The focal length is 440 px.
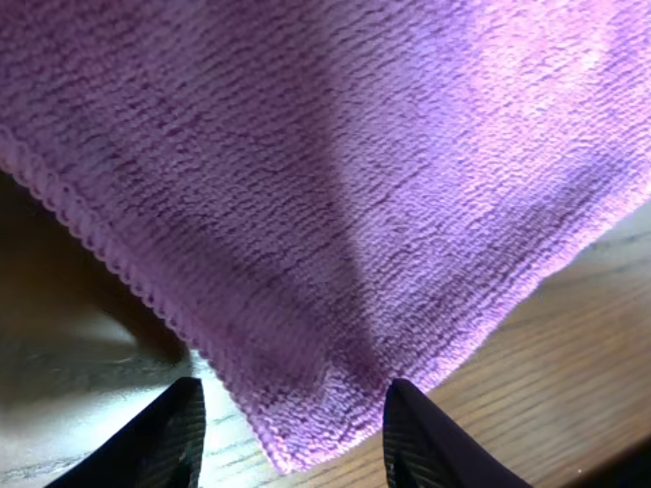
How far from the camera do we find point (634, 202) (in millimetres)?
137

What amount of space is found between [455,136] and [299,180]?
0.041 metres

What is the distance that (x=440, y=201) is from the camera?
0.111 metres

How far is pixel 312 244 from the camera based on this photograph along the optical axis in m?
0.099

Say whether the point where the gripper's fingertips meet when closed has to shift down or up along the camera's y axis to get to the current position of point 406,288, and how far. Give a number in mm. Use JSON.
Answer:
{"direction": "up", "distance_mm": 23}

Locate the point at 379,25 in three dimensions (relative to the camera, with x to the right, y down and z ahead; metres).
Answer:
(0.010, -0.043, 0.088)

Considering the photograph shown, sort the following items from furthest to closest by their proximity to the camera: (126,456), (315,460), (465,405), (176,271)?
(465,405) → (315,460) → (176,271) → (126,456)

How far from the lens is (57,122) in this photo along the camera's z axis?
69 mm

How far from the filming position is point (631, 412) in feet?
0.688

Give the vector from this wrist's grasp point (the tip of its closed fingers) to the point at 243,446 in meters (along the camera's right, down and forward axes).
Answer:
(-0.013, 0.020, 0.020)

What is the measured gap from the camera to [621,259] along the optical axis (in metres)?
0.162

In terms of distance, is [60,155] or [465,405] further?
[465,405]

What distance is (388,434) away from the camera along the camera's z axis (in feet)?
0.300

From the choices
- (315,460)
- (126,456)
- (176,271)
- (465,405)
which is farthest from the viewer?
(465,405)

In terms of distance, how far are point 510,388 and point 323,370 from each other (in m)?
0.088

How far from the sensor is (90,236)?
74mm

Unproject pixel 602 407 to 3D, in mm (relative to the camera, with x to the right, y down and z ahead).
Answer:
(118, 70, 196)

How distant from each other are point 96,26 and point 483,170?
3.58 inches

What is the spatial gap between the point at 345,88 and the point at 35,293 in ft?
0.238

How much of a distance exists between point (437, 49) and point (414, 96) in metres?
0.011

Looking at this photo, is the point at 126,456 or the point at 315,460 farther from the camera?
the point at 315,460

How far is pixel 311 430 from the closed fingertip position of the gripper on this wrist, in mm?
14

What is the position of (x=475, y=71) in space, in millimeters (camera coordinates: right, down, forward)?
(34, -39, 102)

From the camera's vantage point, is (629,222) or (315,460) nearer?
(315,460)

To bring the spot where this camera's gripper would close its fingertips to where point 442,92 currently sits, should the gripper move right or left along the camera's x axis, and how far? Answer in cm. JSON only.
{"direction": "right", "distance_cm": 3.5}

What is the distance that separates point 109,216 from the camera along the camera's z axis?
3.00 inches
